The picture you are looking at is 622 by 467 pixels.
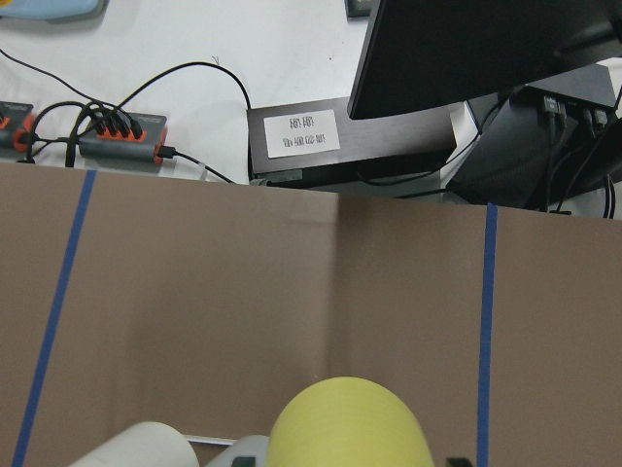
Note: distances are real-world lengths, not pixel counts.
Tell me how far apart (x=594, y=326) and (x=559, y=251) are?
0.245ft

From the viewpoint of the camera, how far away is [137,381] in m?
0.406

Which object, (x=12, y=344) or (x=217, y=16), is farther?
(x=217, y=16)

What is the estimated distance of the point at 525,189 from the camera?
1.678 ft

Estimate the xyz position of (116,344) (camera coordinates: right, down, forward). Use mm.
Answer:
(-181, 104, 414)

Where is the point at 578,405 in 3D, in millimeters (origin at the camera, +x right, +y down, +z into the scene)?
(238, 154, 399)

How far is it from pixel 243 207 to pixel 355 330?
0.527ft

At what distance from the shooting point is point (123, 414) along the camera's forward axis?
0.399 m

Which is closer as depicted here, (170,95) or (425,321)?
(425,321)

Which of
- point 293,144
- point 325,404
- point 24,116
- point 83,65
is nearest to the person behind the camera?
point 325,404

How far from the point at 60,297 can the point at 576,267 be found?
19.38 inches

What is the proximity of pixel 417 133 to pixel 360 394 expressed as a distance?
38.6cm

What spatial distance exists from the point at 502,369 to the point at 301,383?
183 mm

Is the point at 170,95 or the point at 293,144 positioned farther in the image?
the point at 170,95

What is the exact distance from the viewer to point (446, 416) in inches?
15.66

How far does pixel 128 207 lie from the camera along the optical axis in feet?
1.463

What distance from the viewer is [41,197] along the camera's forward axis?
1.473 feet

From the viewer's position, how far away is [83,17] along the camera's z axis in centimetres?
62.2

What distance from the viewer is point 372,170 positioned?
20.60 inches

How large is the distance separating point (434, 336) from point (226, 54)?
450 millimetres

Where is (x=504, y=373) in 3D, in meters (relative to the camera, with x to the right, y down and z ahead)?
(0.174, 0.127, 0.406)

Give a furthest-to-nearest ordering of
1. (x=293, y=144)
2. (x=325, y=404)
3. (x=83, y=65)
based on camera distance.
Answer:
(x=83, y=65) > (x=293, y=144) > (x=325, y=404)

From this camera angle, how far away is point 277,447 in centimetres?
16.2
